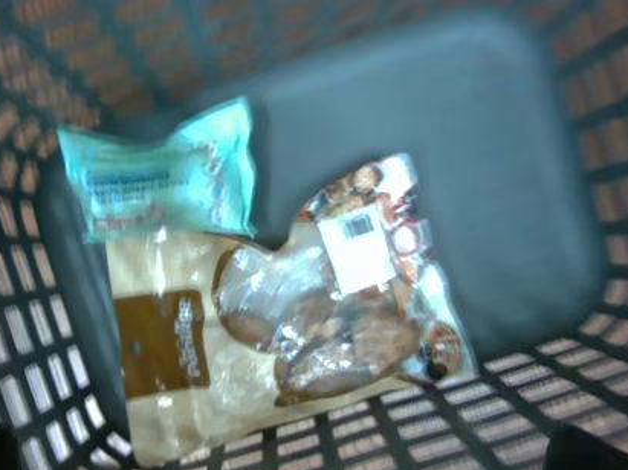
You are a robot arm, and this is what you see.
Assuming the gripper stays put, which way should the basket at (582,145) be moved to align with it? Answer left or right. Return JSON. Answer: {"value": "left"}
Is the basket at (582,145) to the left or right of the green packet in the image? Return JSON. Answer: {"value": "right"}
